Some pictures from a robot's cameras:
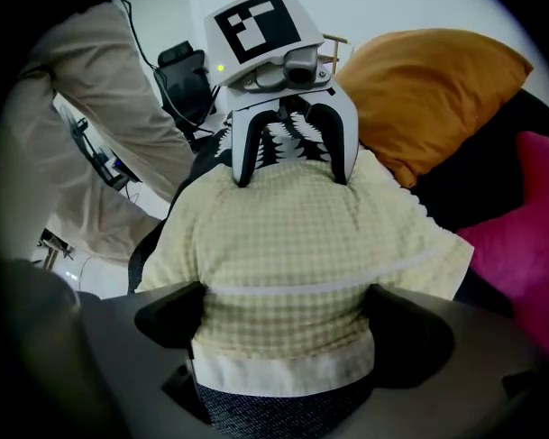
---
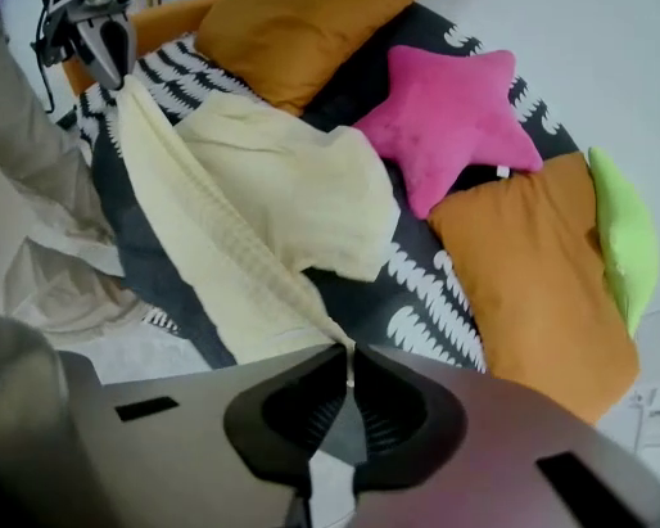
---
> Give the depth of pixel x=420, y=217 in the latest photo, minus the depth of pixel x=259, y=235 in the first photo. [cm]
22.5 centimeters
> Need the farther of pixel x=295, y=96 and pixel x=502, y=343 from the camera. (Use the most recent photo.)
pixel x=295, y=96
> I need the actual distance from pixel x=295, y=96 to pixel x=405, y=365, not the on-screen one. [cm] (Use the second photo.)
43.7 centimeters
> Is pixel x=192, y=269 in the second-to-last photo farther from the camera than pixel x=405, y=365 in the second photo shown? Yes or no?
yes
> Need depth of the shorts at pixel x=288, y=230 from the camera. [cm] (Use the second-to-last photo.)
9.5 centimeters
